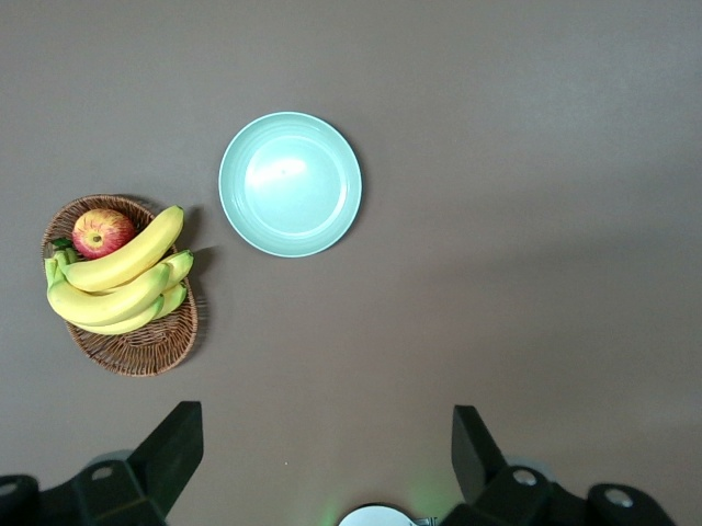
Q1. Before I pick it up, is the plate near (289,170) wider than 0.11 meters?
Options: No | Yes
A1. Yes

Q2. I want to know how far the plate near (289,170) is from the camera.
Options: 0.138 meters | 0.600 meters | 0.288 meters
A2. 0.600 meters

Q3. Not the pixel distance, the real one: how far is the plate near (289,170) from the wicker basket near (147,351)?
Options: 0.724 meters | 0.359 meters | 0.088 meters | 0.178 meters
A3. 0.359 meters

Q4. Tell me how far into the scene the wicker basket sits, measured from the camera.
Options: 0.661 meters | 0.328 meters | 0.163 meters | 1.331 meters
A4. 0.661 meters

